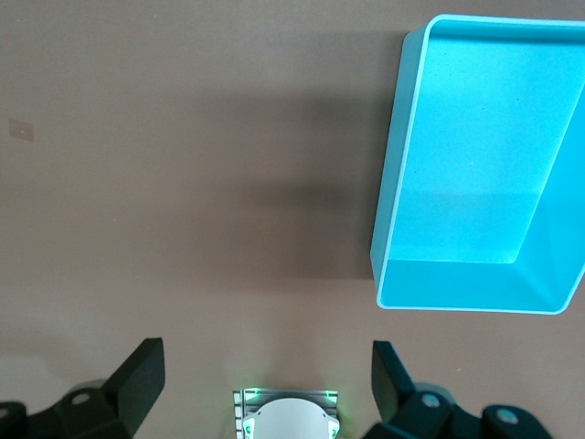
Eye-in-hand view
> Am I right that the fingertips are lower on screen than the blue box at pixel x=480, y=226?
Yes.
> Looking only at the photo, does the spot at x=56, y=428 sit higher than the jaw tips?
No.
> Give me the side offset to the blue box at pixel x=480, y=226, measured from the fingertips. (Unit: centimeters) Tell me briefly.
I'd say 27.9 cm to the right.
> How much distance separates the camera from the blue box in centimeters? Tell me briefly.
The blue box sits about 50.3 cm away.
